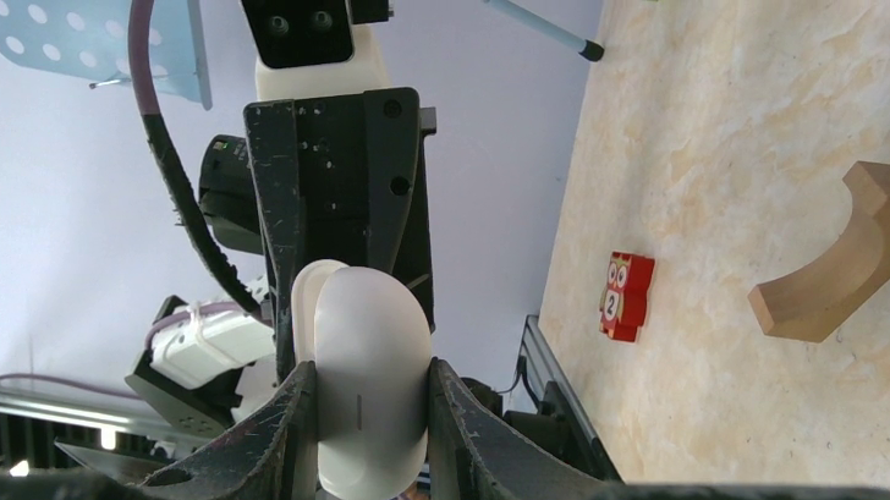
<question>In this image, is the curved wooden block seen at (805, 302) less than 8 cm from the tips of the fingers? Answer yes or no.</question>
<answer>No</answer>
